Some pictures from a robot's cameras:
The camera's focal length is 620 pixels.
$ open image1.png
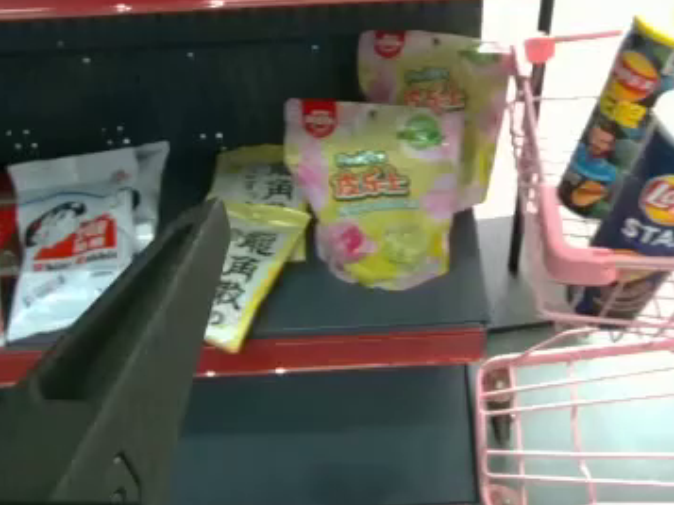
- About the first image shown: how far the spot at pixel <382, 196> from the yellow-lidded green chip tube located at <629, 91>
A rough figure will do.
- about 0.25 m
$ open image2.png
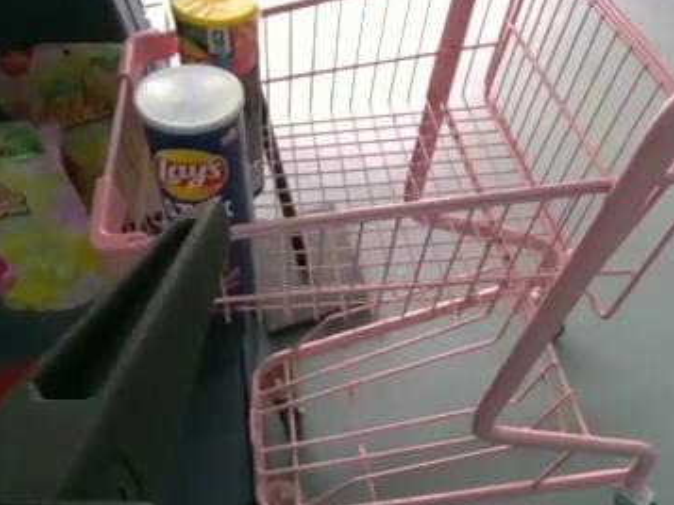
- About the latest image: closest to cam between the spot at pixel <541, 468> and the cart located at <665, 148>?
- the cart located at <665, 148>
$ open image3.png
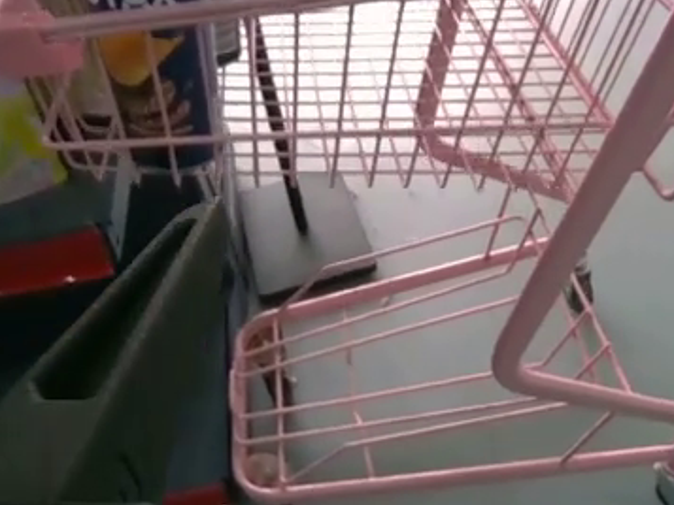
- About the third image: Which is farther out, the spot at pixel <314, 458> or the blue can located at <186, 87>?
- the spot at pixel <314, 458>
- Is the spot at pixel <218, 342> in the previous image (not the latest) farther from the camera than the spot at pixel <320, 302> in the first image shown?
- yes
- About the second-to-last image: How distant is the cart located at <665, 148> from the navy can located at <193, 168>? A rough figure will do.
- about 0.31 m
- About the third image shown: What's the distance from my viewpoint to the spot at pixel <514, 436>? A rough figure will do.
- about 0.91 m
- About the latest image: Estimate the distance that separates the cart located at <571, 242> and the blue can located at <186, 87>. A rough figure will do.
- about 0.27 m
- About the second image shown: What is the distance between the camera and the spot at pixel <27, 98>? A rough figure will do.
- about 0.72 m
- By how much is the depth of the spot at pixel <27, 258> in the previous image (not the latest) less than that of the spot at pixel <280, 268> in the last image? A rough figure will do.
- 0.48 m
